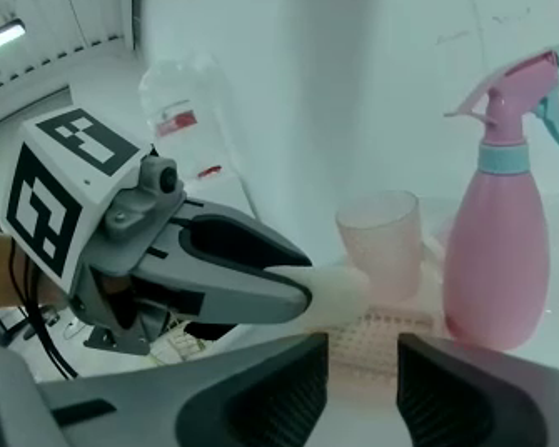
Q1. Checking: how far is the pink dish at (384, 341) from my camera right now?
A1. 184 millimetres.

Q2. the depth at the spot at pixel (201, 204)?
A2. 203 millimetres.

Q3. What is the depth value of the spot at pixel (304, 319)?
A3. 167 millimetres.

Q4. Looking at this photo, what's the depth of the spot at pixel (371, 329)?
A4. 197 millimetres.

